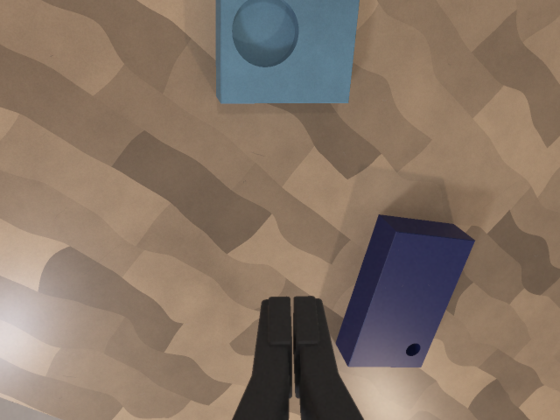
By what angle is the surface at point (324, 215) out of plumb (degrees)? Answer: 90
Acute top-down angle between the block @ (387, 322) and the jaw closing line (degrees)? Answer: 75
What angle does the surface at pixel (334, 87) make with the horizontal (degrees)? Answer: 0
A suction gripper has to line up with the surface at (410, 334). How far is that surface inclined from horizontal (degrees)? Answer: 0
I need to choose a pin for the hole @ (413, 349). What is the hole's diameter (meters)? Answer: 0.013
